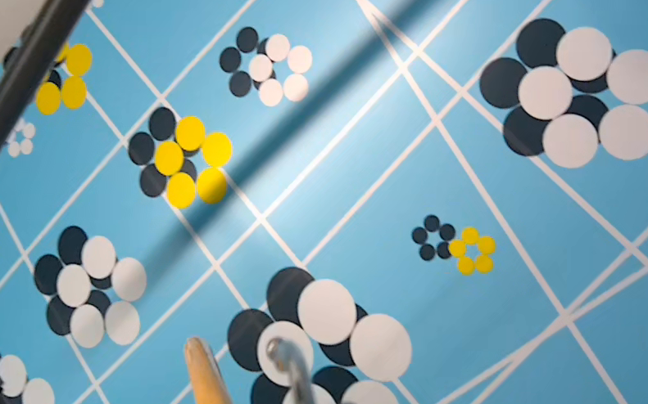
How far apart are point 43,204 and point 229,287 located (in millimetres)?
232

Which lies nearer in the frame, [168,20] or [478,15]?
[478,15]

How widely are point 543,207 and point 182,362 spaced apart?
36.6cm

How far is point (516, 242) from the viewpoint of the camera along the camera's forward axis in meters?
0.477

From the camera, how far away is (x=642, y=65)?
1.446 feet

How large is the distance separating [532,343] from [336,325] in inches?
6.57

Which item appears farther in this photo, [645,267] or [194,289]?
[194,289]

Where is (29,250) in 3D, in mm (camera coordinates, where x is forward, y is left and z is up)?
(601, 321, -46)

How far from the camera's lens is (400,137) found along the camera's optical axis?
493 mm

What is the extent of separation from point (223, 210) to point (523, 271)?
10.87 inches

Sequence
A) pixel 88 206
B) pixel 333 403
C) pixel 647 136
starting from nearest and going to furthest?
pixel 647 136 → pixel 333 403 → pixel 88 206

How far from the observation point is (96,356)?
1.926ft

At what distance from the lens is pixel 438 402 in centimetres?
50.4

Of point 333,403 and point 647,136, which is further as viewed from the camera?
point 333,403

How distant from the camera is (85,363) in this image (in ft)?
1.937

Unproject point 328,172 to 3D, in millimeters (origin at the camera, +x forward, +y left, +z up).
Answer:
(512, -4, 28)

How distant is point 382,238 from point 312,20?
0.200m

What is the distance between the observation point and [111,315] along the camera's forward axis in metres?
0.579

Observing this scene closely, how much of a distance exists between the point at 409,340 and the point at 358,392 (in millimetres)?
65

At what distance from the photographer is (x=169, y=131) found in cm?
55.0

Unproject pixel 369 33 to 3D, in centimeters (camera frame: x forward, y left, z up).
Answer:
(49.3, -4.2, 14.7)

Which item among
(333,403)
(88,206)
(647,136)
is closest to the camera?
(647,136)

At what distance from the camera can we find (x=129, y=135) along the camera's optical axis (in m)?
0.562
